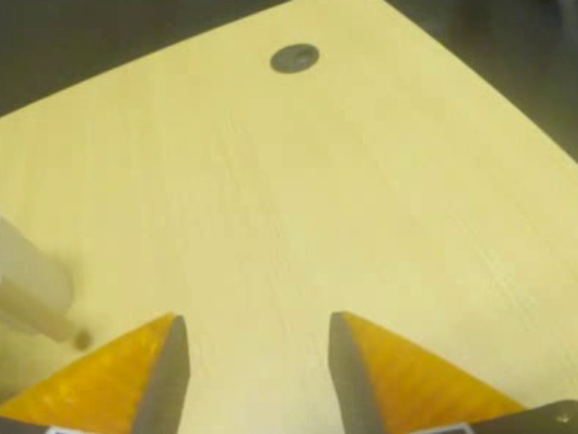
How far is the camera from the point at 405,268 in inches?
11.92

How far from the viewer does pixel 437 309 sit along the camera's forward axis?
27.9 cm

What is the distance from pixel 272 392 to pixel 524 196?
0.740 ft

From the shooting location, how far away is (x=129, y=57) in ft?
2.173

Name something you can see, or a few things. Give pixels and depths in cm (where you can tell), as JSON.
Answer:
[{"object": "cup", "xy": [5, 273]}, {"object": "bench", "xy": [377, 196], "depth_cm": 34.6}]

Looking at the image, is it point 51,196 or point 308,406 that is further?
point 51,196

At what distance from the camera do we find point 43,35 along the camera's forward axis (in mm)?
592

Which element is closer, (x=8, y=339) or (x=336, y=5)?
(x=8, y=339)

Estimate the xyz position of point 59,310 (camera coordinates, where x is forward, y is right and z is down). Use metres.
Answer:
(0.334, -0.177, 0.092)

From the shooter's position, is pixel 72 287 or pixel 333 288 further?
pixel 72 287

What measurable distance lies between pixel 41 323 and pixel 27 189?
0.262 meters

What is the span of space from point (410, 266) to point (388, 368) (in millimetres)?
189

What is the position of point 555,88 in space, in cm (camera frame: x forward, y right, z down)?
(55.7, 37.7, -18.2)

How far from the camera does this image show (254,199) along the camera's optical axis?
0.377m

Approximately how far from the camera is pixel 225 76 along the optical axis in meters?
0.508

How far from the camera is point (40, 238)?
1.339 feet

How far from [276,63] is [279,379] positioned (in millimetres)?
382

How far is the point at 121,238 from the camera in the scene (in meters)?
0.384
